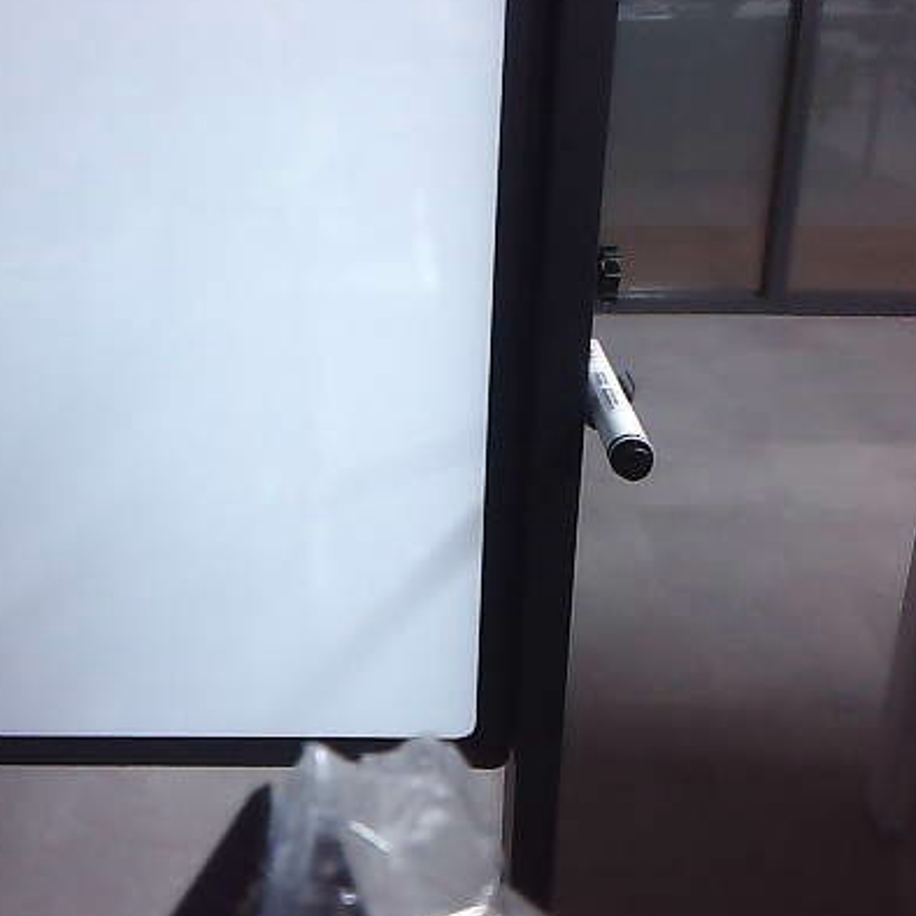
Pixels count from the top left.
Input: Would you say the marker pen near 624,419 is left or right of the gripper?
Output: right
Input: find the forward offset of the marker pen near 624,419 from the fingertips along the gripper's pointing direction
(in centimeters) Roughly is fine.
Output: 27
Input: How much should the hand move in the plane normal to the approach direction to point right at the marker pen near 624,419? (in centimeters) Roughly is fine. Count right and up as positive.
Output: (9, -13)
